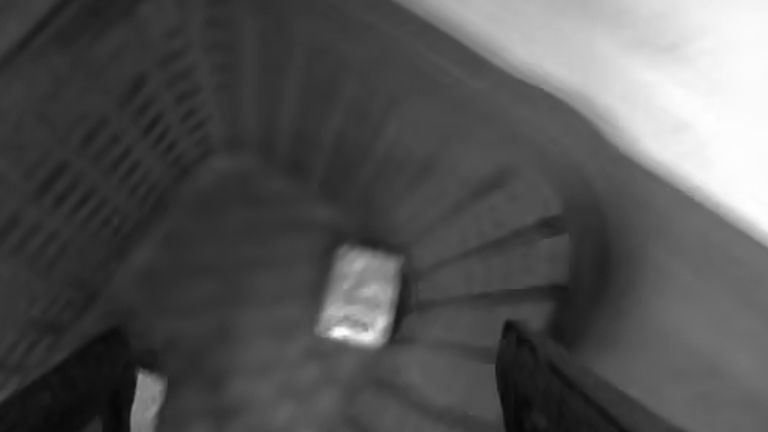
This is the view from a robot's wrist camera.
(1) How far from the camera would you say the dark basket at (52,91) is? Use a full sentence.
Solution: The camera is separated from the dark basket at (52,91) by 25.2 cm.
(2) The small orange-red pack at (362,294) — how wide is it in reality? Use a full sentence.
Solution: The physical width of the small orange-red pack at (362,294) comes out to 6.2 cm.
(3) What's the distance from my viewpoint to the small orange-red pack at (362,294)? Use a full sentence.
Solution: The camera is separated from the small orange-red pack at (362,294) by 42.4 cm.
